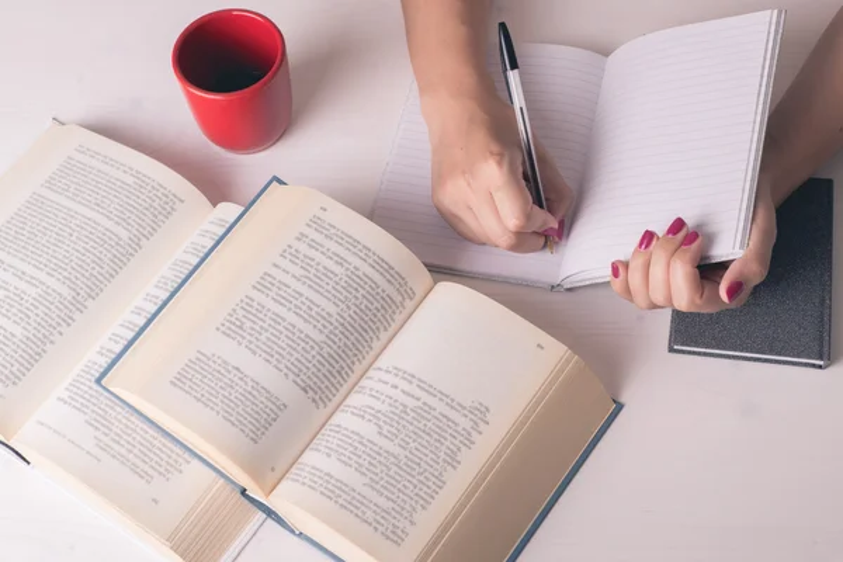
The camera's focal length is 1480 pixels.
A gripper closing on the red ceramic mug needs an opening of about 2.7 inches.
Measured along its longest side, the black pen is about 5.5 inches.
